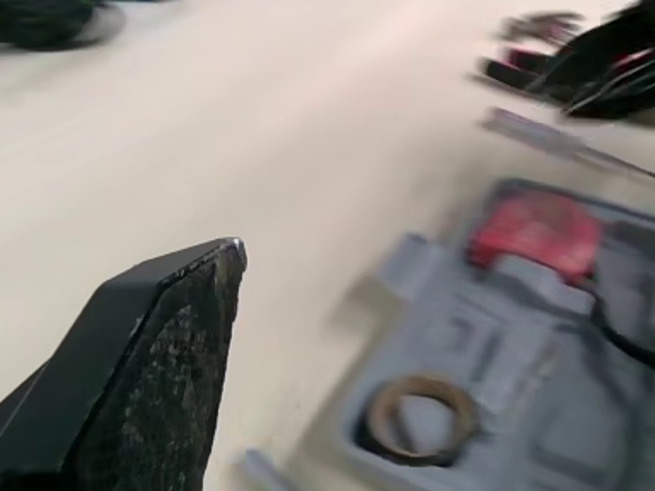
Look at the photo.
Please determine how far apart the point at (497,263) and the point at (454,490) are. Use cm. Reply in plain English.
The distance is about 12.7 cm.
Tell me the distance from the camera to the point at (193,464). Use cm. Reply in plain English.
Its depth is about 8.4 cm.
Say the depth of the point at (556,396). Use cm. Reply in plain English.
27.0 cm from the camera.
Depth ordering question: the point at (585,82) in front of the point at (142,476) relative to the camera? Yes or no?
No.
Find the distance between the point at (497,263) and the camera. Use cm. Reply in plain English.
Estimated at 33.1 cm.
Looking at this photo, what's the depth of the point at (454,490) in cm? Reply in plain English.
Maybe 23.8 cm.
